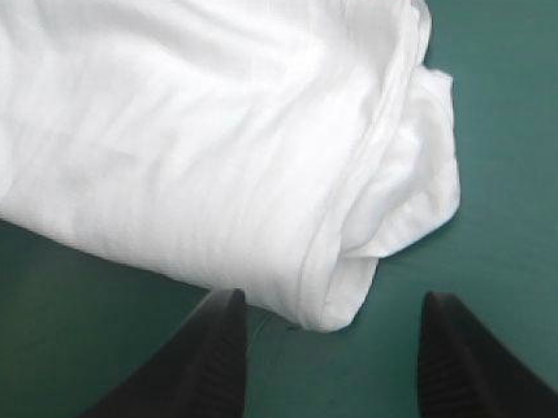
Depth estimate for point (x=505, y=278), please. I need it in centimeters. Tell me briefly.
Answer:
Approximately 27.2 centimeters.
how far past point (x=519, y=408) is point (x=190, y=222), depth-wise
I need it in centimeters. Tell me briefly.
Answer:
Something like 22.2 centimeters.
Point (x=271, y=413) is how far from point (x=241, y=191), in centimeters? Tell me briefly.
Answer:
The distance is about 9.8 centimeters.
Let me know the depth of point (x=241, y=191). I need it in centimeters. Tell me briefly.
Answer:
About 29.9 centimeters.
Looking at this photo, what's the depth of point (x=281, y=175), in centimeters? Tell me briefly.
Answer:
29.5 centimeters or so.
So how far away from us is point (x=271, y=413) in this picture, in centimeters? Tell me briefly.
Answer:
Estimated at 28.6 centimeters.
